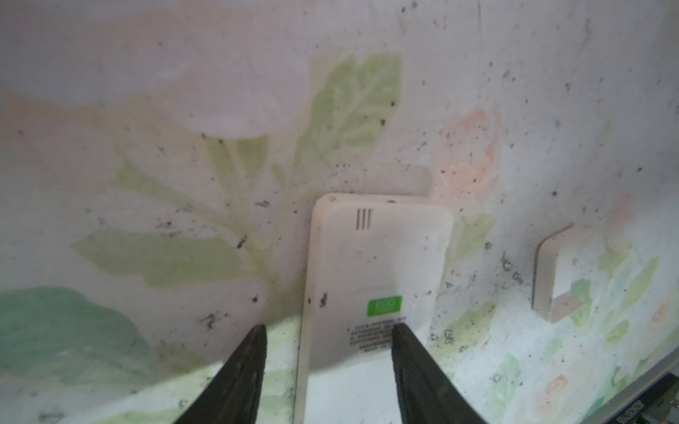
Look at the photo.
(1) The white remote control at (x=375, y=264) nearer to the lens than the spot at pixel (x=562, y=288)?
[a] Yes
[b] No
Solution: a
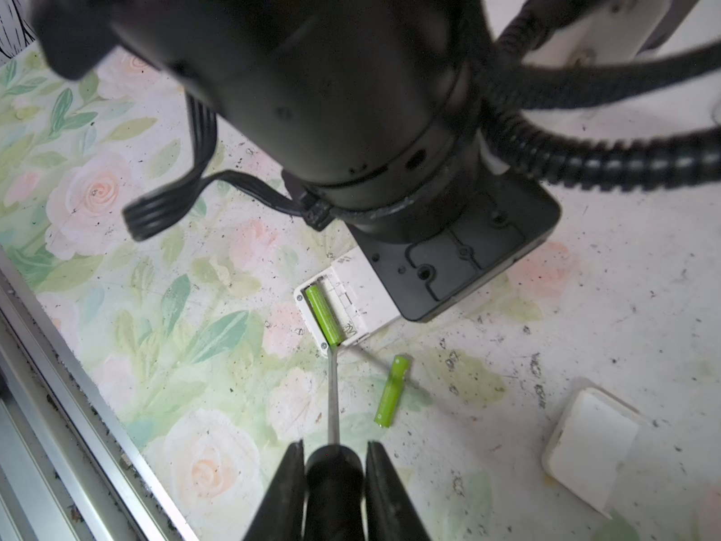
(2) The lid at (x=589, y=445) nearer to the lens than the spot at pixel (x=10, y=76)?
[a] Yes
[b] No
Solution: a
